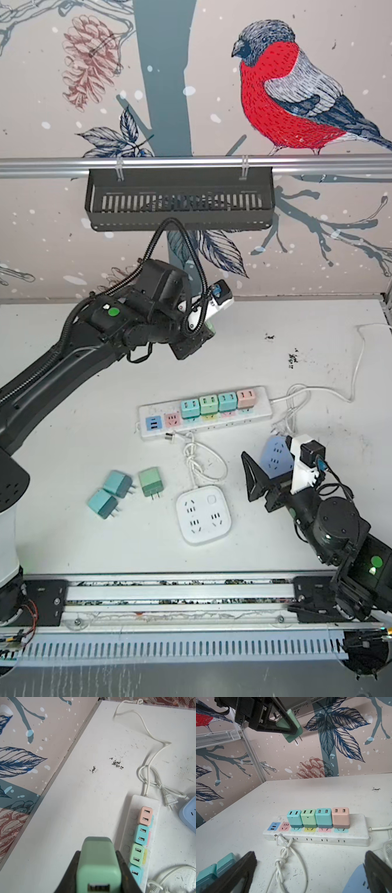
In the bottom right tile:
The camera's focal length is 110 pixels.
> sideways offset the pink socket @ [285, 826] vs gripper
Use millimeters. A rough figure will do. Tell me briefly.
Probably 73 mm to the left.
> Compute the distance along the gripper's forward axis from the finger tips to the pink socket @ [285, 826]. Use millimeters. A rough figure will do. Answer in a sentence.
I'd say 201 mm.
